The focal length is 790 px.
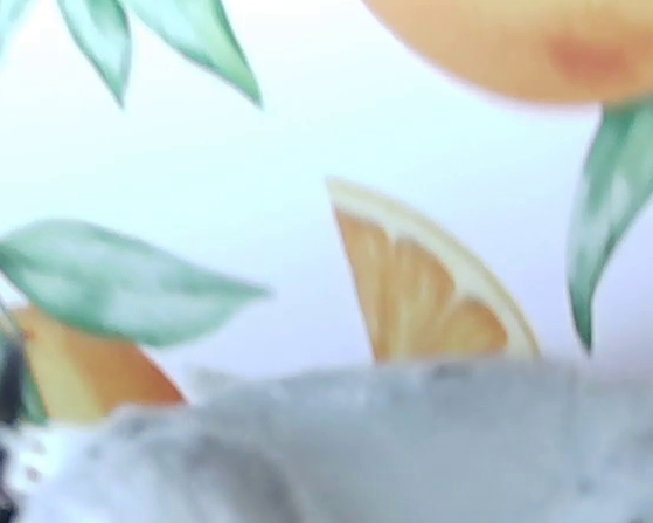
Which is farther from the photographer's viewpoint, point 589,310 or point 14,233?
point 14,233

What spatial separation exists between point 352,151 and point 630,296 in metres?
0.213

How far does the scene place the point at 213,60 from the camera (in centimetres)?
50.0

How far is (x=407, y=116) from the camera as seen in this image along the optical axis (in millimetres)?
483

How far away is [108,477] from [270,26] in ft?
1.422

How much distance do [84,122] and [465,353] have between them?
32.6 centimetres

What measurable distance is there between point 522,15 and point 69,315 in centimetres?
45.0

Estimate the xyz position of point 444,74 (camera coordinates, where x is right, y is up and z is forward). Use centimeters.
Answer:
(7.5, 11.3, 46.3)

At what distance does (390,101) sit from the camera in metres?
0.482

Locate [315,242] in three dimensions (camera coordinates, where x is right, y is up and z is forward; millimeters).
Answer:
(-7, 13, 547)

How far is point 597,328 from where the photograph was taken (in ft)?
1.686

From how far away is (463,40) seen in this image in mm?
449

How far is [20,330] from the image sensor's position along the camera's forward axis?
0.681 m

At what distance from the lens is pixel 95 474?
0.266 ft

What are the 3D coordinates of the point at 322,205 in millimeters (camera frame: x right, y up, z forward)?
(-2, 38, 532)

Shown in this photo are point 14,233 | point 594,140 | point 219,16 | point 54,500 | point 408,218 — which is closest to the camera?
point 54,500

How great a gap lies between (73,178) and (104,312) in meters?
0.123

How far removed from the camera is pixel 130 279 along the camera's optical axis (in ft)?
2.010

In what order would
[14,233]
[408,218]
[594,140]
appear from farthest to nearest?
[14,233], [408,218], [594,140]

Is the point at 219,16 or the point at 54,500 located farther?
the point at 219,16

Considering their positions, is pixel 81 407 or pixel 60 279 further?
pixel 81 407

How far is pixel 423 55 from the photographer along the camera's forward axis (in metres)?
0.460

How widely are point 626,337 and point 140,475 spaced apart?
489mm
